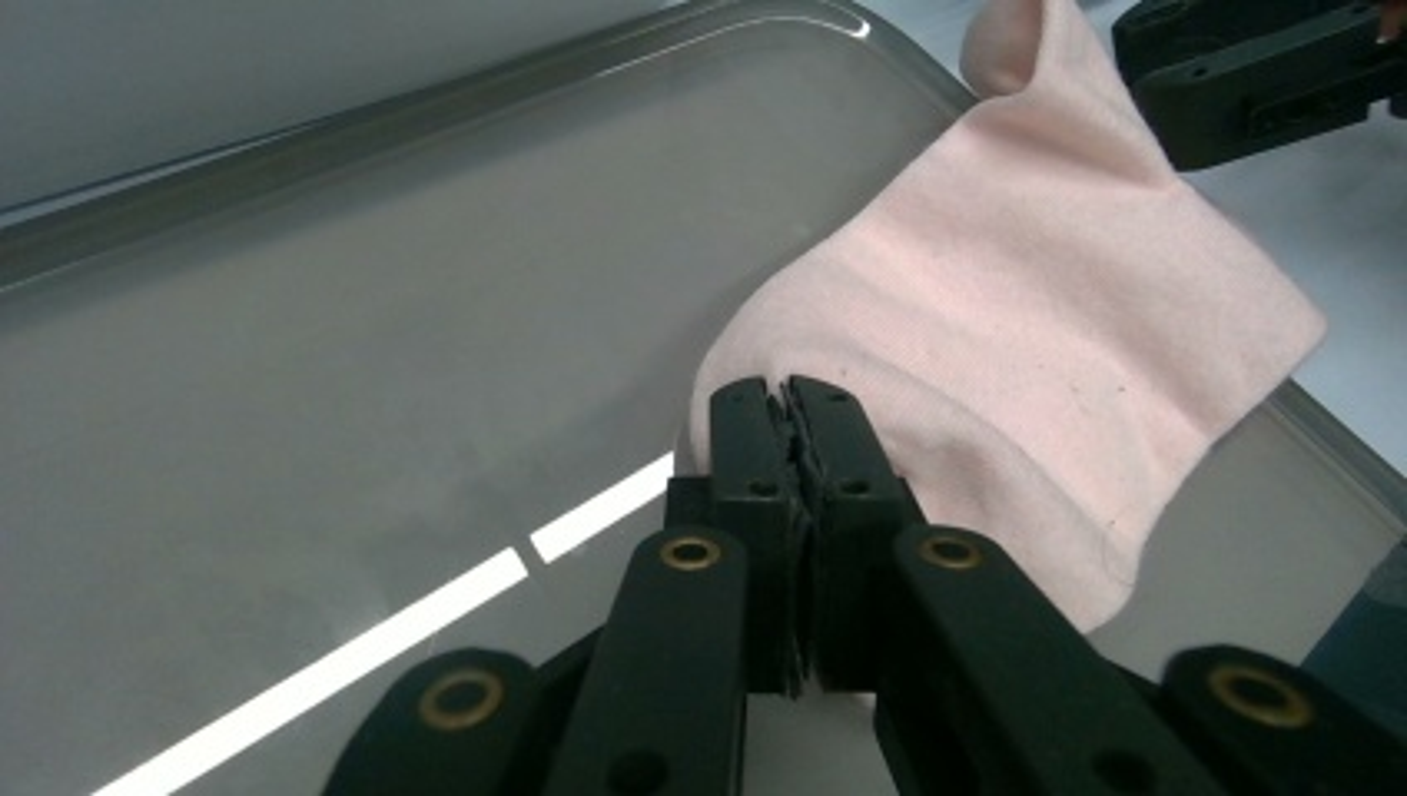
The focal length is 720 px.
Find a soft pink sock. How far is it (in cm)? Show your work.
Position in the image: (1010, 333)
Endpoints: (860, 216), (1192, 464)
Size in the image = sqrt((1192 - 860)**2 + (464 - 216)**2) = 414 px
Actual size ~ 7.4 cm
Distance from the camera = focal length * actual size / size in the image = 720 * 7.4 / 414 = 12.9 cm
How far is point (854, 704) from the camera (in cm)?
10.2
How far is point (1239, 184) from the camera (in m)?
0.186
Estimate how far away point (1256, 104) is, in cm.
15.0
